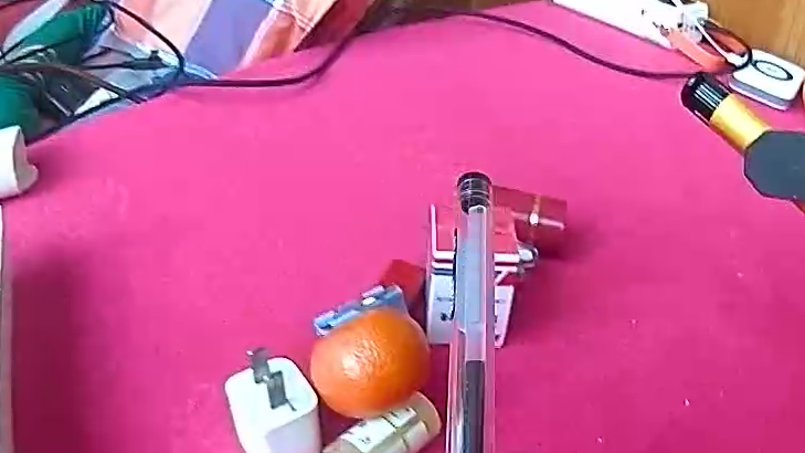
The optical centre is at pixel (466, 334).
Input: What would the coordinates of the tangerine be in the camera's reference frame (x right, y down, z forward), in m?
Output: (-0.029, 0.014, 0.214)
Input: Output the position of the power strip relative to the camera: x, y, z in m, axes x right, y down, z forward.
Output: (0.158, -0.302, 0.593)
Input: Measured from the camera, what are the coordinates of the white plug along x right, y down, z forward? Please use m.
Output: (-0.062, 0.033, 0.214)
